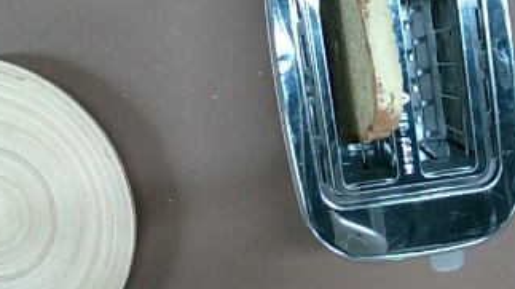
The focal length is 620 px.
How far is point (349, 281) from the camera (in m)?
0.599
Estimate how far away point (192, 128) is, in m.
0.586
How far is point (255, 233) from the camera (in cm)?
59.6
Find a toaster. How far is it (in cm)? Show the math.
Location: (431, 189)
Edges: (276, 89), (514, 60)
Apparent span = √((514 − 276)² + (89 − 60)²) = 240 px
True span ≈ 15.5 cm
Depth = focal length × true span ÷ apparent span = 620 × 15.5 ÷ 240 = 40.0 cm
